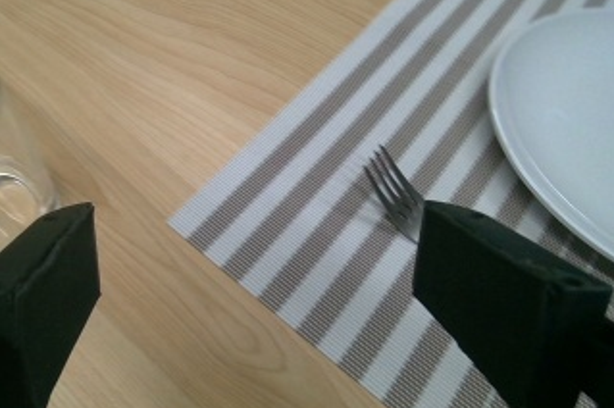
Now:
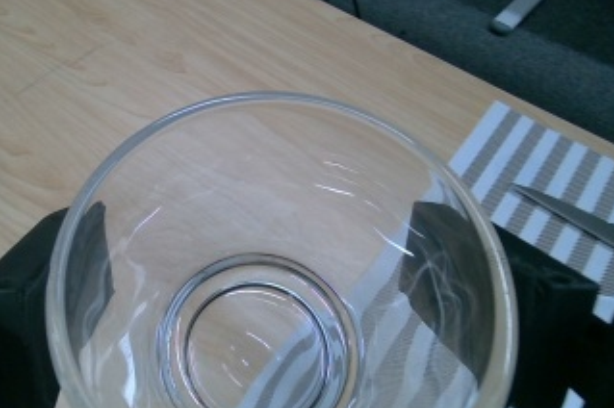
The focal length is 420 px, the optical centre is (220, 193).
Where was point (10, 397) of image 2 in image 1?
on the gripper
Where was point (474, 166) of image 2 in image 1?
out of view
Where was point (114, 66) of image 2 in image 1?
out of view
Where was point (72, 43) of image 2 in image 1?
out of view
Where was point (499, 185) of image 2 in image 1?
out of view
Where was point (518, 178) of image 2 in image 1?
out of view
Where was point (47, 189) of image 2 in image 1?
out of view
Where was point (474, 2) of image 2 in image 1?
out of view
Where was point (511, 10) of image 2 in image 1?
out of view
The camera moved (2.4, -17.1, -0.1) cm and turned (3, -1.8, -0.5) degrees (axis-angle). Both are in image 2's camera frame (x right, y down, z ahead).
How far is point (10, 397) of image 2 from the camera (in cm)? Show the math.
Match in image 1: it moves with the camera, so can't triangulate
Depth by eye ~ 6.9 cm
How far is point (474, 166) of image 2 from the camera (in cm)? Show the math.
Match in image 1: out of view, so can't triangulate
Depth by eye ~ 34.7 cm
